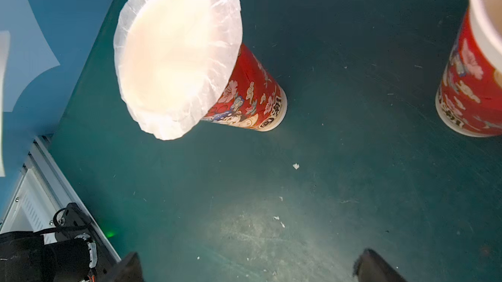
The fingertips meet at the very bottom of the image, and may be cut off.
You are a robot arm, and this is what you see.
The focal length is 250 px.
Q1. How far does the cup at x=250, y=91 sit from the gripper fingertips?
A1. 14.1 cm.

